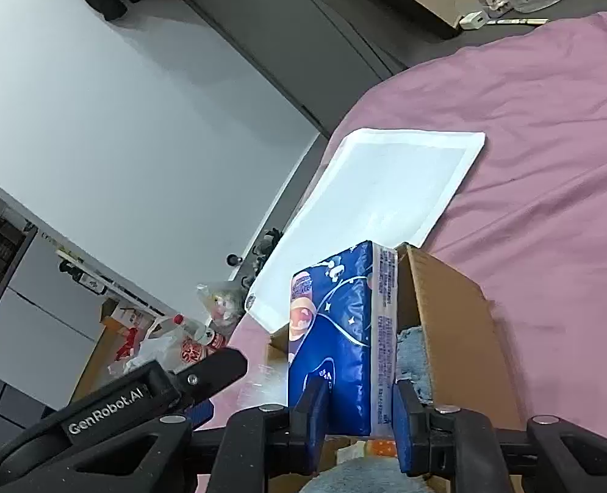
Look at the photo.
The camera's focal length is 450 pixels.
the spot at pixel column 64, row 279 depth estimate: 230.6 cm
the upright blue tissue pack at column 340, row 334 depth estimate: 14.1 cm
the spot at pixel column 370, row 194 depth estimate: 54.0 cm
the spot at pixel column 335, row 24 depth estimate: 130.9 cm
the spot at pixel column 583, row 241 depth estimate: 28.9 cm
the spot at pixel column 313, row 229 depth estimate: 58.9 cm
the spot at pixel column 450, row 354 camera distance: 22.7 cm
